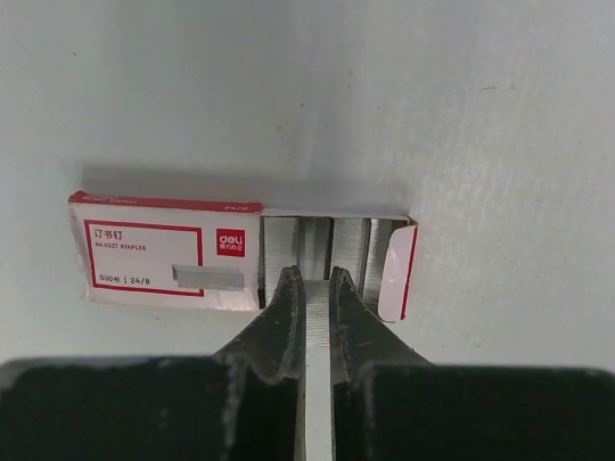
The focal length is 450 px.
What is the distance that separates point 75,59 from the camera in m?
0.149

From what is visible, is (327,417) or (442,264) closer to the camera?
(442,264)

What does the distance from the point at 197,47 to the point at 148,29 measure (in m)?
0.017

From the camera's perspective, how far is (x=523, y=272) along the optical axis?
6.30 inches

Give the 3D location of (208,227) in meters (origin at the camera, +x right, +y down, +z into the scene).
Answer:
(-0.033, -0.001, 0.150)

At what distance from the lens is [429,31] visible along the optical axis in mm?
136

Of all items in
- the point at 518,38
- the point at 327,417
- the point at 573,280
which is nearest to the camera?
the point at 518,38

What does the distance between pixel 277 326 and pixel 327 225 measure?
0.211ft

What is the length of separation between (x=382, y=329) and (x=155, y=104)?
0.109m

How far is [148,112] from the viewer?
0.500ft

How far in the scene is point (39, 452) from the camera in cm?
3.1

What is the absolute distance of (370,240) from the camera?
155 mm

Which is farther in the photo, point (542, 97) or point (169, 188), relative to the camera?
point (169, 188)

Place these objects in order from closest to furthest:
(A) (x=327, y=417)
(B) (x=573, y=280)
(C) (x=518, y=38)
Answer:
(C) (x=518, y=38), (B) (x=573, y=280), (A) (x=327, y=417)

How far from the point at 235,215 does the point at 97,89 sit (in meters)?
0.064

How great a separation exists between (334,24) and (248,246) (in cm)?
7.6

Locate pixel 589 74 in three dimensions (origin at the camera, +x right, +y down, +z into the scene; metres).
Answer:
(0.089, -0.049, 0.136)

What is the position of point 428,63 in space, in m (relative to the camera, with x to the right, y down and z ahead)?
(0.039, -0.053, 0.139)

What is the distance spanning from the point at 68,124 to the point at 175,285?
2.64 inches

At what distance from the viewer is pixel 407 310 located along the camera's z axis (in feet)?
0.554

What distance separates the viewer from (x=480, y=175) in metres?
0.150

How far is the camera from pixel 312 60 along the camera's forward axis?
143mm
